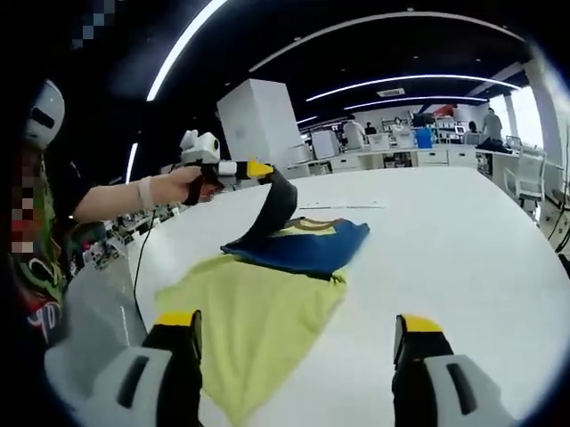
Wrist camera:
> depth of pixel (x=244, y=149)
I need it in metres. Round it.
3.1m
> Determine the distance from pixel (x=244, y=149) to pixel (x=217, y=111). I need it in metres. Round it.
1.4m
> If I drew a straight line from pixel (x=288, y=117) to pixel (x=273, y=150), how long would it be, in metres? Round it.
0.9m
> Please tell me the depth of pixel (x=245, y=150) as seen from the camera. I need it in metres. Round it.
3.1m
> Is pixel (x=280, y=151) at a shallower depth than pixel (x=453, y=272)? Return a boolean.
False
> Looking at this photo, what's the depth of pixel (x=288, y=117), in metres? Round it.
3.1m
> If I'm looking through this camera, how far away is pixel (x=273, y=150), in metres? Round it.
2.9m
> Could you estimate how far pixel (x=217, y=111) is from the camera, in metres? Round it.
3.3m
